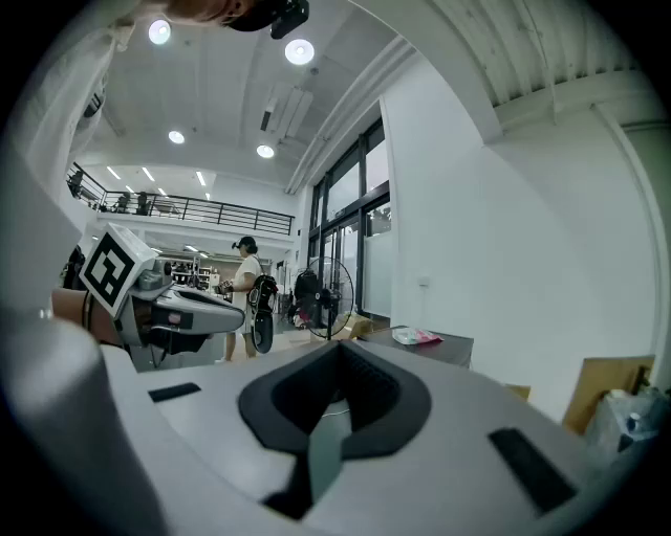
* **camera range to the spot at (x=368, y=227) (m):** 2.76
* **the spot at (x=298, y=254) z-depth (m):** 4.98
* **3D dist the spot at (x=298, y=254) to the spot at (x=203, y=195) (m):** 4.05
* **the spot at (x=203, y=195)/the spot at (x=344, y=190) closer to camera:** spot at (x=344, y=190)
* **the spot at (x=274, y=204)/the spot at (x=453, y=255) closer to camera:** spot at (x=453, y=255)
* **depth at the spot at (x=296, y=204) (m):** 5.68
